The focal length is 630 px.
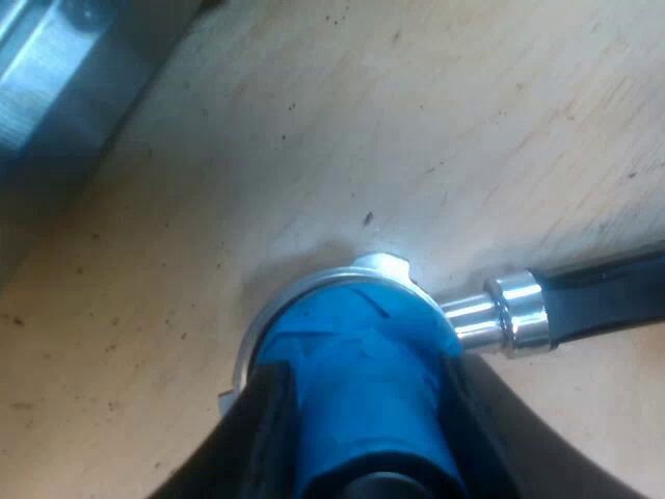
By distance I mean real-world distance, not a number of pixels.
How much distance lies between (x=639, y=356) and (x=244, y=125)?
149 millimetres

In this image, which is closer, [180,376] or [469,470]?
[469,470]

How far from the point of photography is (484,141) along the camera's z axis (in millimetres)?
203

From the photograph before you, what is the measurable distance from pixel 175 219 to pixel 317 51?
0.222 feet

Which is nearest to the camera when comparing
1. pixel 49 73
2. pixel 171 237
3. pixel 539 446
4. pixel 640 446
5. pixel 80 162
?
pixel 539 446

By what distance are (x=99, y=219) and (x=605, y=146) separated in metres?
0.16

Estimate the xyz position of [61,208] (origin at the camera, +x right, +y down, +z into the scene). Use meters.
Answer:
(-0.082, -0.017, 0.186)

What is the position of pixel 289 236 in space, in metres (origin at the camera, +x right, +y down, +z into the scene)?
(-0.016, -0.009, 0.195)

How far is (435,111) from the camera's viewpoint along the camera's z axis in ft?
0.66

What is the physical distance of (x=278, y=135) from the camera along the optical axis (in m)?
0.19

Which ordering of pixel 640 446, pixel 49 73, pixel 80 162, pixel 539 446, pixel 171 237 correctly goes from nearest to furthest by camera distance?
pixel 539 446, pixel 49 73, pixel 80 162, pixel 171 237, pixel 640 446

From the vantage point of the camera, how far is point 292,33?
19.4cm

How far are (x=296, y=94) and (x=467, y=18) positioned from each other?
0.196ft

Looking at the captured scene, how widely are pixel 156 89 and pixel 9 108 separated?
2.33 inches

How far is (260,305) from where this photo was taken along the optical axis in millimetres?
194

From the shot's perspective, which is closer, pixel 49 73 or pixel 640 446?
pixel 49 73

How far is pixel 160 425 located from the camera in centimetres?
19.1

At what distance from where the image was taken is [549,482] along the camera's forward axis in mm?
75

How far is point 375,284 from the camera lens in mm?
139

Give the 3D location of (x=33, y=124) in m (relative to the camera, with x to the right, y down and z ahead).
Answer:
(-0.067, -0.031, 0.139)

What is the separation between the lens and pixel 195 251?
0.19 metres

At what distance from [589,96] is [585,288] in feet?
0.22
